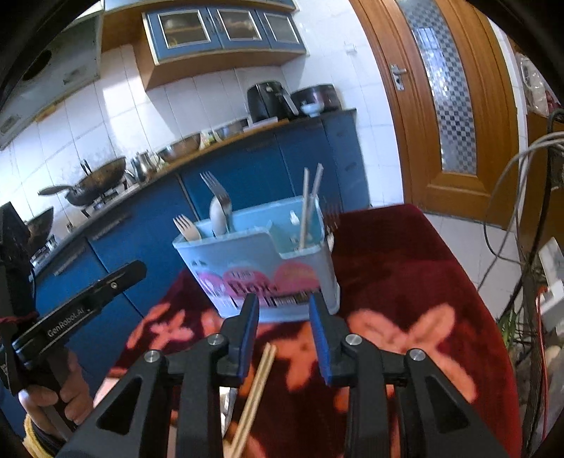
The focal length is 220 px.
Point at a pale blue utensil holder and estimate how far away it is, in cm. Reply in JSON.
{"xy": [259, 258], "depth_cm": 23.1}
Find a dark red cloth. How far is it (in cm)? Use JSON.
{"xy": [406, 293], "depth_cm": 25.1}
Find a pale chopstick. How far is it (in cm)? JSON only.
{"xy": [249, 410], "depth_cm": 17.3}
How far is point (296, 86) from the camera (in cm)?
139.1
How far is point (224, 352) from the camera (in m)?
0.073
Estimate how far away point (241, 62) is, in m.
1.028
